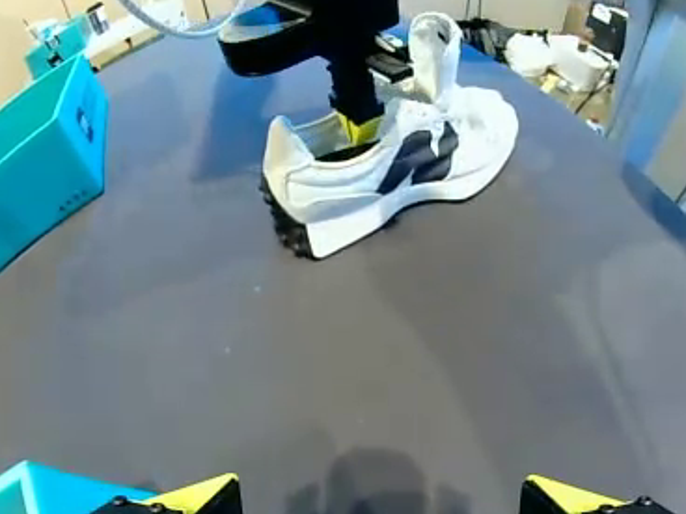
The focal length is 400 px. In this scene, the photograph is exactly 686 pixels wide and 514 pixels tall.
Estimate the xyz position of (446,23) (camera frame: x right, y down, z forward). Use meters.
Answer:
(0.082, -0.210, 0.295)

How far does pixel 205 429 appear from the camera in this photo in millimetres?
272

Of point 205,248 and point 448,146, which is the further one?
point 205,248

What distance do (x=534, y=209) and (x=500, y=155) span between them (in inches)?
2.63

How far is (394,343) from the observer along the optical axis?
0.300 metres

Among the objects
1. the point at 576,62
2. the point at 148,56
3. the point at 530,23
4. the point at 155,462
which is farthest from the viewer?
the point at 530,23

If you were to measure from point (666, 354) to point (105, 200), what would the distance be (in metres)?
0.672

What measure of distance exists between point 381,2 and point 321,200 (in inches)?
6.34

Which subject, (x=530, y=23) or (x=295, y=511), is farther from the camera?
(x=530, y=23)

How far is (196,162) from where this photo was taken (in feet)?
1.560

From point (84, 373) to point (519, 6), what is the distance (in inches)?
120.78

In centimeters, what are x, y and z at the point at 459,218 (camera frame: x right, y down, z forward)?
(11.2, -3.9, 37.2)

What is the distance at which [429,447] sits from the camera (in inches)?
9.75

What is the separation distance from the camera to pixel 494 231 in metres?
0.358

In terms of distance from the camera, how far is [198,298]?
13.67 inches

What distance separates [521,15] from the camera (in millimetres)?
2265

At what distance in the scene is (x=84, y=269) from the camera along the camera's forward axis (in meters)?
0.396

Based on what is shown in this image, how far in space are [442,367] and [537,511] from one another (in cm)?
20.7

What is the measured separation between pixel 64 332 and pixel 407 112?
1.322 ft

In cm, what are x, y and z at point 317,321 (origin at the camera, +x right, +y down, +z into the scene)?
(-2.1, 5.2, 31.9)

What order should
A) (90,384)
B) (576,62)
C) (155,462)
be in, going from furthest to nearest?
(576,62), (90,384), (155,462)

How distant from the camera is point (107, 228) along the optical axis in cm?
43.1

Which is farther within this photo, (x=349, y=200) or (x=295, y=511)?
(x=349, y=200)
